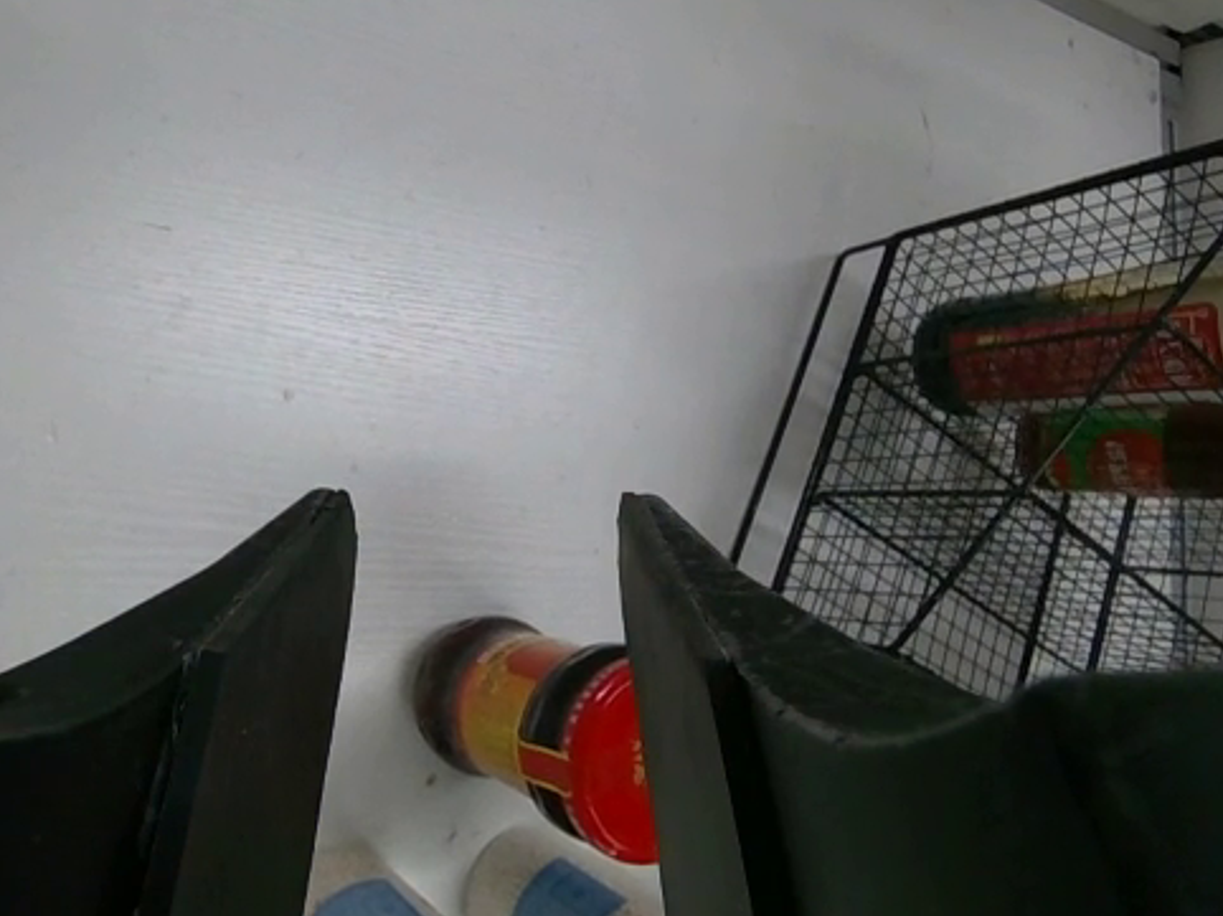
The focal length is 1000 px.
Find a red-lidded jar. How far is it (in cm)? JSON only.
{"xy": [531, 711], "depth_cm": 32.9}
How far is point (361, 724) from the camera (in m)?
0.41
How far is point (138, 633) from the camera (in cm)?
9.0
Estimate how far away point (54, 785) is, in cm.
5.5
